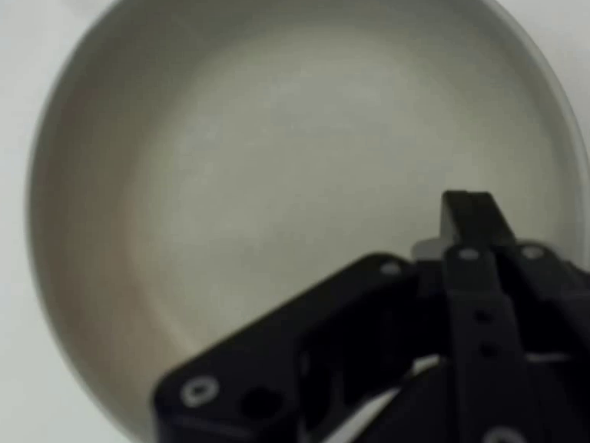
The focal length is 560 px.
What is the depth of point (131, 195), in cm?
25.5
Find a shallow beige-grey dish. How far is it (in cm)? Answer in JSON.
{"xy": [303, 84], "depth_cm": 25.4}
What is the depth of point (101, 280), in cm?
24.4
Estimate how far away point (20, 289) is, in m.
0.311
